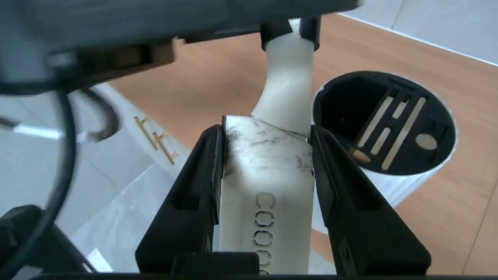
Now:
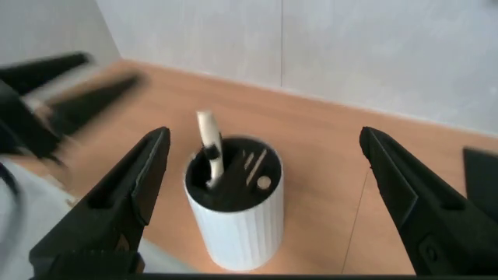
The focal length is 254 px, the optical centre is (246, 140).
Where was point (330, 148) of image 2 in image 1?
[451, 111]
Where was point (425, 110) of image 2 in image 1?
out of view
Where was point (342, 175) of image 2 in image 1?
[467, 148]
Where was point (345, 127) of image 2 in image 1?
[474, 89]
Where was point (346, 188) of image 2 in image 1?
[472, 166]
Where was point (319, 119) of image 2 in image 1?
[437, 73]
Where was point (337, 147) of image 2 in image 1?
[461, 112]
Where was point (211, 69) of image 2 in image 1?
out of view
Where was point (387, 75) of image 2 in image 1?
out of view
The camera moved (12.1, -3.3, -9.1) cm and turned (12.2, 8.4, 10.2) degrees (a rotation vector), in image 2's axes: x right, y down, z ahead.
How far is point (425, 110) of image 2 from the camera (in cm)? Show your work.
Match in image 1: out of view, so can't triangulate
Estimated depth ~ 67.8 cm
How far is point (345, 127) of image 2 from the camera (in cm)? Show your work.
Match in image 1: (474, 89)
Lens distortion: too large to triangulate
Estimated depth ~ 74.2 cm
